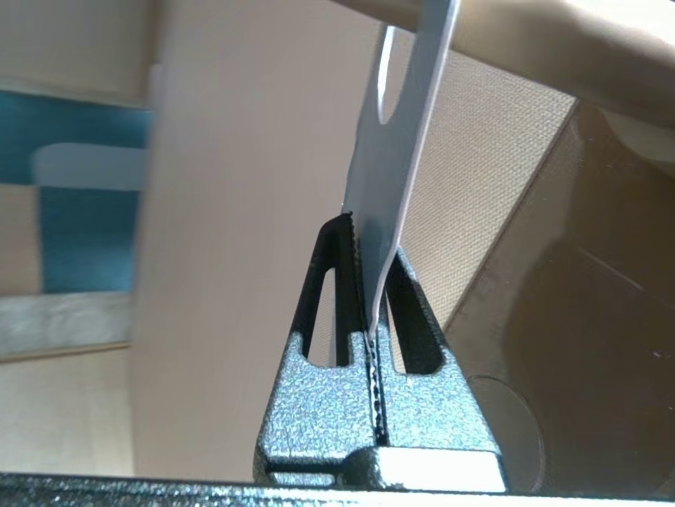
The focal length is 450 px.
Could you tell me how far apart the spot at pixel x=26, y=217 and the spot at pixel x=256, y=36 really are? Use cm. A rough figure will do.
161
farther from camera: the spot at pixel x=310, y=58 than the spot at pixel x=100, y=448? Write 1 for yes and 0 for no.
0
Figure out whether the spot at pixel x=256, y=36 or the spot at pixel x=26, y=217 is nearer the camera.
spot at pixel x=256, y=36
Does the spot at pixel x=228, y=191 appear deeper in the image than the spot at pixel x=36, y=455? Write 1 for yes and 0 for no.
0
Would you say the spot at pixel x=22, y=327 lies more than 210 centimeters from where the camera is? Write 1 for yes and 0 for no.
0
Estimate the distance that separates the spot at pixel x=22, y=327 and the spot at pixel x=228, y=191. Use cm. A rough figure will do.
106
